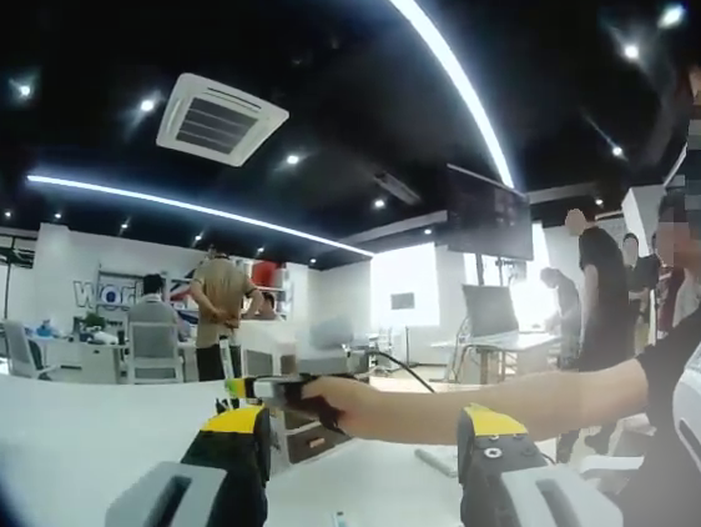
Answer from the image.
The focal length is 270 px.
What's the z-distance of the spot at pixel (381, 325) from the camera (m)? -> 5.50 m
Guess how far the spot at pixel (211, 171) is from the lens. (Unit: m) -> 2.97 m
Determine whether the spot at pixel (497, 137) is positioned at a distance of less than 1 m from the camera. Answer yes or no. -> no
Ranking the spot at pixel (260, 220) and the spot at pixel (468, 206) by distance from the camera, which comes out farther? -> the spot at pixel (260, 220)
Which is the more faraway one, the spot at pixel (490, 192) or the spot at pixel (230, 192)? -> the spot at pixel (230, 192)
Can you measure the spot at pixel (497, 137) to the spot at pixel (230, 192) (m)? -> 3.49 m
